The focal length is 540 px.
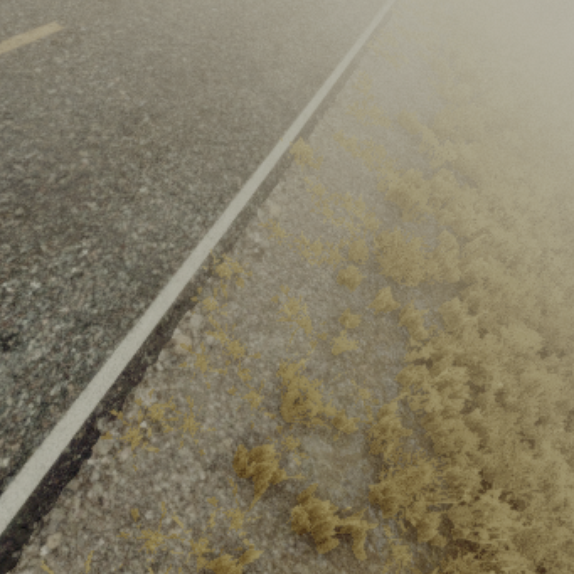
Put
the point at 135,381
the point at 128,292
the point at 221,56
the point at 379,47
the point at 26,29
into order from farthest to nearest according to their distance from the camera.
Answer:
the point at 379,47
the point at 221,56
the point at 26,29
the point at 128,292
the point at 135,381

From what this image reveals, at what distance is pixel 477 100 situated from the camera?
50.6 feet

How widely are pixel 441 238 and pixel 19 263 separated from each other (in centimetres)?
705

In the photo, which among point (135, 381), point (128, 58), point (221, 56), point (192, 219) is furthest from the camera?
point (221, 56)

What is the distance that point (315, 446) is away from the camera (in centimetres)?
570

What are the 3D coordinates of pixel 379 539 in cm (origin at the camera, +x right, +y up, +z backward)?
(90, -251, -542)

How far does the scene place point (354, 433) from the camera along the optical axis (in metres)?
6.07

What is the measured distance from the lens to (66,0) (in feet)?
26.7

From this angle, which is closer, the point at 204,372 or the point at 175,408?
the point at 175,408

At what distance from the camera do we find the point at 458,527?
5915mm

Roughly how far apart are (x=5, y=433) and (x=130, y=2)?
7.81 meters

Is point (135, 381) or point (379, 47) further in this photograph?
point (379, 47)

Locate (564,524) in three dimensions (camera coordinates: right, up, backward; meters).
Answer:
(3.24, -2.80, -6.56)

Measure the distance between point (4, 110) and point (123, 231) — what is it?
206 centimetres

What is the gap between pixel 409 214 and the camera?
927 centimetres

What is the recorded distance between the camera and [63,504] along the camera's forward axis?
4152 mm

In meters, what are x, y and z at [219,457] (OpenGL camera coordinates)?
(-0.66, -1.62, -5.09)

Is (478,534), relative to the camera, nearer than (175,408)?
No

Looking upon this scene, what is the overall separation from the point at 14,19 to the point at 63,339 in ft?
16.9

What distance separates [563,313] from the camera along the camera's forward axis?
377 inches

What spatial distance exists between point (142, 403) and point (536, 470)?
194 inches

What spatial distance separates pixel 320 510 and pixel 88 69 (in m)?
6.40

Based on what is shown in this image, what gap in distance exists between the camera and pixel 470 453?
255 inches
